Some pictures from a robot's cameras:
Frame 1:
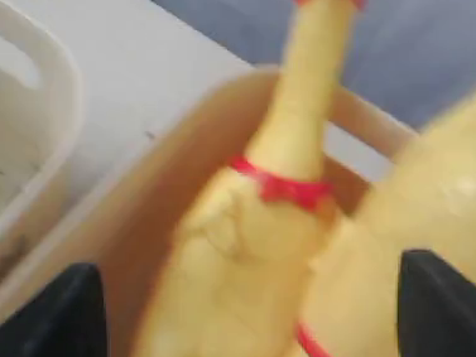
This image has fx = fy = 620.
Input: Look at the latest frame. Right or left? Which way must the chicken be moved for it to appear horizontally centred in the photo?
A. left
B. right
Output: A. left
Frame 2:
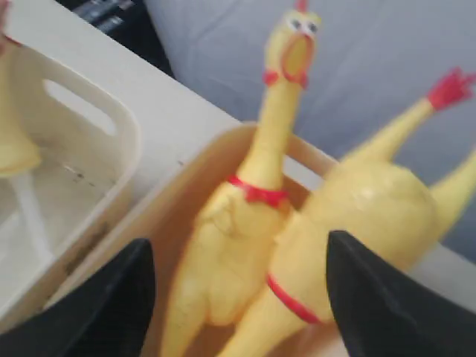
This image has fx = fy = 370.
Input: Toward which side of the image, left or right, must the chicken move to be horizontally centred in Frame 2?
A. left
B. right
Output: A. left
